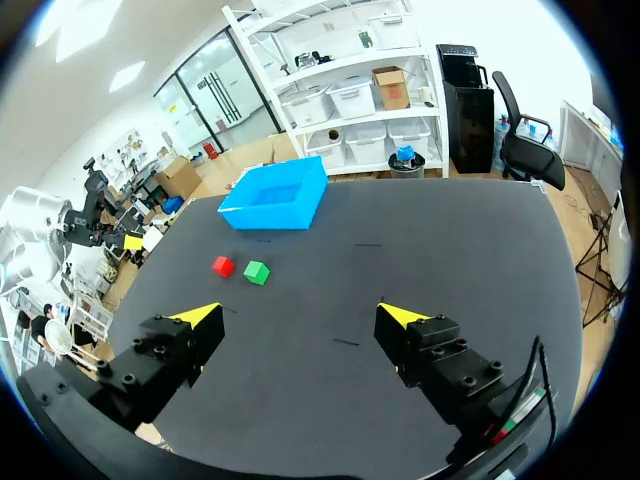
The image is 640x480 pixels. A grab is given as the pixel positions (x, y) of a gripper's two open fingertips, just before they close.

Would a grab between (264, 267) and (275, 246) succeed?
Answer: No

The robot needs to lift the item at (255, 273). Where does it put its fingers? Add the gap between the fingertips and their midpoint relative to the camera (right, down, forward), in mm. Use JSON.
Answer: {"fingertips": [[251, 292], [268, 260]], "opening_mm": 71, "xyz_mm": [-87, 77, 372]}

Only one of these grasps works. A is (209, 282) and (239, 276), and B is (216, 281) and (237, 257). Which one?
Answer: B

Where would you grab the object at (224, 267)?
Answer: [[217, 282], [233, 256]]

